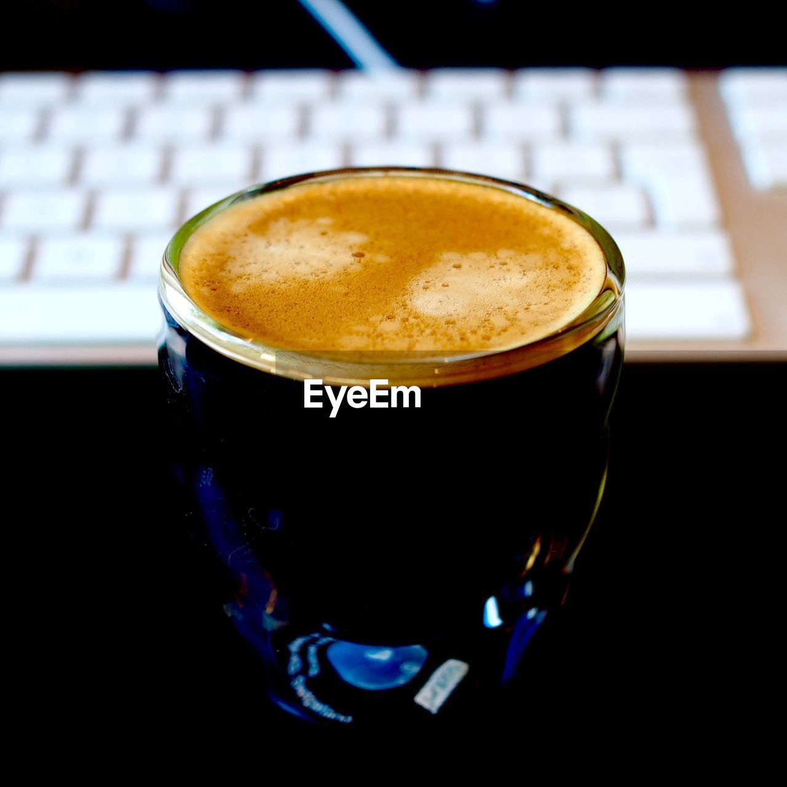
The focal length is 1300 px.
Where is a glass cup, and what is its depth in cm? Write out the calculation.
Position in the image: (391, 498)
Edge pixels: (182, 510), (604, 482)
Apparent size = sqrt((604 - 182)**2 + (510 - 482)**2) = 423 px
Real size ~ 6.7 cm
Distance = focal length * real size / apparent size = 1300 * 6.7 / 423 = 20.6 cm
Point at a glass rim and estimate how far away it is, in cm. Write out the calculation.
Position in the image: (391, 361)
Edge pixels: (162, 301), (621, 298)
Apparent size = sqrt((621 - 162)**2 + (301 - 298)**2) = 459 px
Real size ~ 6.6 cm
Distance = focal length * real size / apparent size = 1300 * 6.6 / 459 = 18.7 cm
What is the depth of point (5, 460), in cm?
25.3
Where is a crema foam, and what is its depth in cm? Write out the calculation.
Position in the image: (392, 266)
Edge pixels: (181, 266), (603, 269)
Apparent size = sqrt((603 - 181)**2 + (269 - 266)**2) = 422 px
Real size ~ 6.7 cm
Distance = focal length * real size / apparent size = 1300 * 6.7 / 422 = 20.6 cm
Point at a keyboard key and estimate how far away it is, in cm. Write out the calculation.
Position in the image: (685, 310)
Edge pixels: (626, 310), (747, 312)
Apparent size = sqrt((747 - 626)**2 + (312 - 310)**2) = 121 px
Real size ~ 2.4 cm
Distance = focal length * real size / apparent size = 1300 * 2.4 / 121 = 25.8 cm
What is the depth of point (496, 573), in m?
0.215
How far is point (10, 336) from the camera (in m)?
0.252
